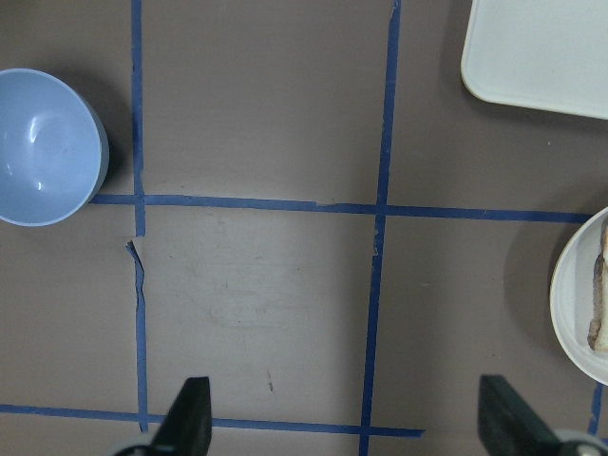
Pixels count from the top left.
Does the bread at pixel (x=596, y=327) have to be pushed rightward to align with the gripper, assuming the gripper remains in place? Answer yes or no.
No.

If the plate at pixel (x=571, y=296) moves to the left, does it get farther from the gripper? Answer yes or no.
No.

